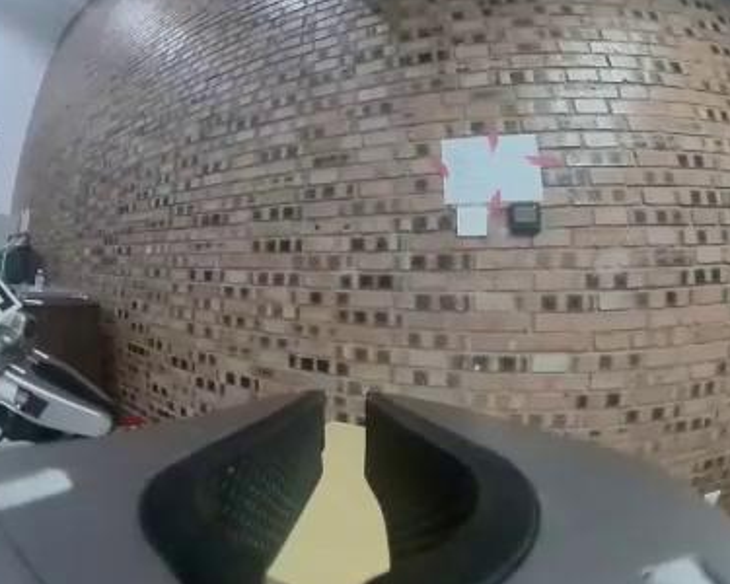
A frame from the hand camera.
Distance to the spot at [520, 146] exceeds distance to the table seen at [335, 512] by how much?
I'd say 20.3 centimeters.

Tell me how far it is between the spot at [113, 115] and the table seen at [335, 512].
I'd say 261.1 centimeters.

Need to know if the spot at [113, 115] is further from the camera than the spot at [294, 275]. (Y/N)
Y

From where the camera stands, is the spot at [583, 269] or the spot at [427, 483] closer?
The nearer one is the spot at [427, 483].

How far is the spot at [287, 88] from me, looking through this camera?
Estimated at 100.9 centimeters.

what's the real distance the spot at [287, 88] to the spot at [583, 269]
Roughly 125.9 centimeters in a straight line.

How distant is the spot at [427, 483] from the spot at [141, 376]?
Best guess: 183.9 centimeters.

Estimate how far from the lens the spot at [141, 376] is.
136.9 centimeters or so.

